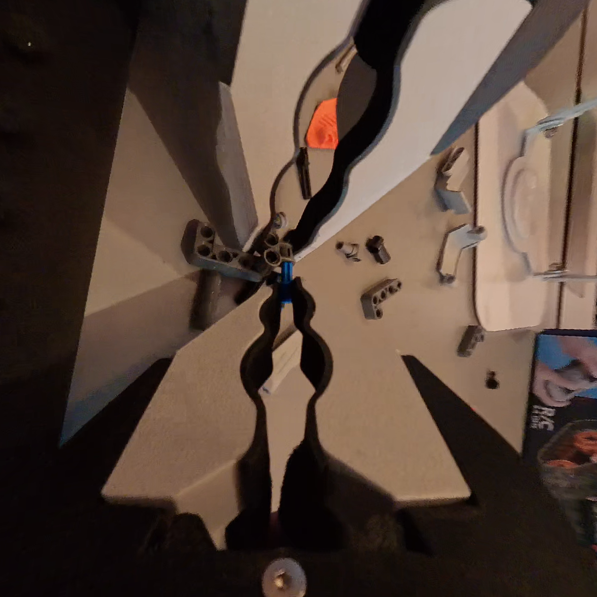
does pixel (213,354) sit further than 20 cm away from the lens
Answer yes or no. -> No
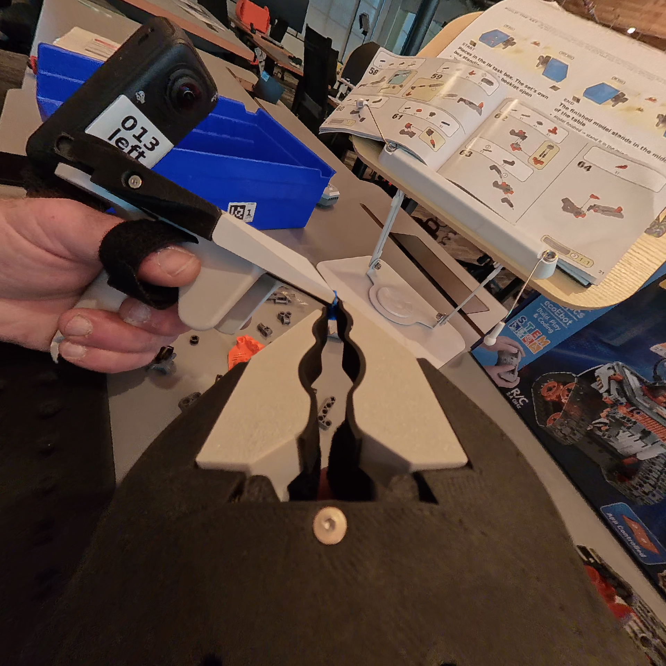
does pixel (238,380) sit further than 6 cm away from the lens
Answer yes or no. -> Yes
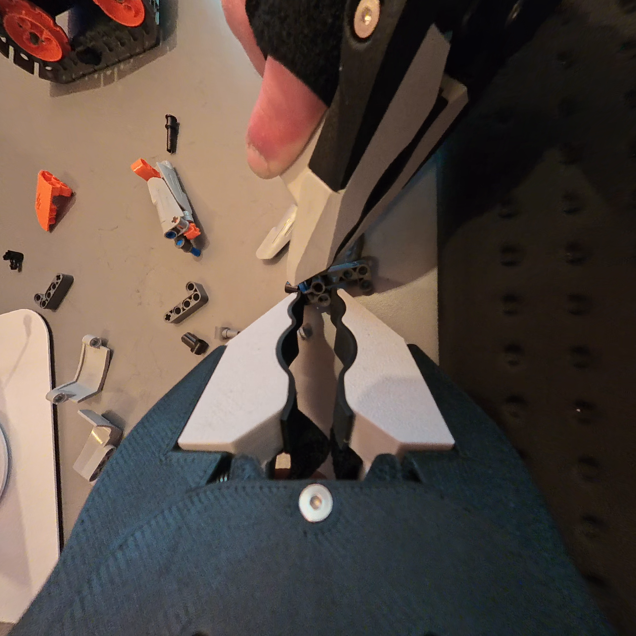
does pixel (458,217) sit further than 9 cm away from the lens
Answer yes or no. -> Yes
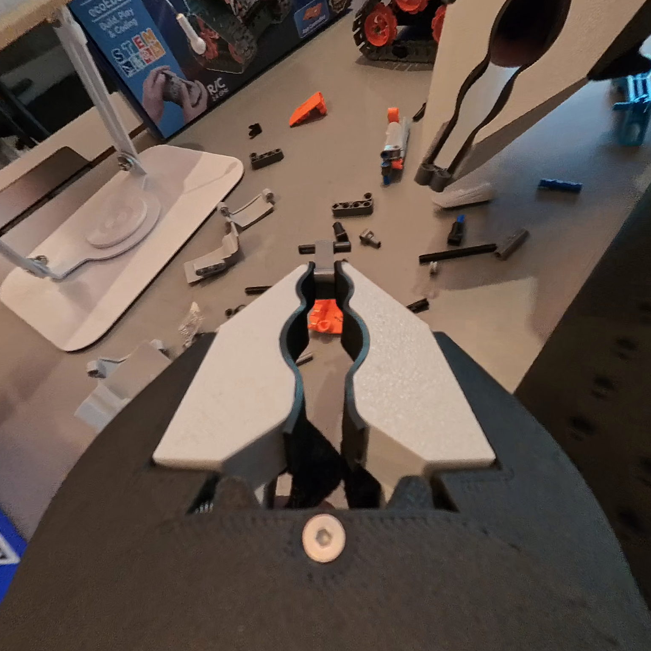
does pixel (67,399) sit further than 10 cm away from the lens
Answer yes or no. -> Yes
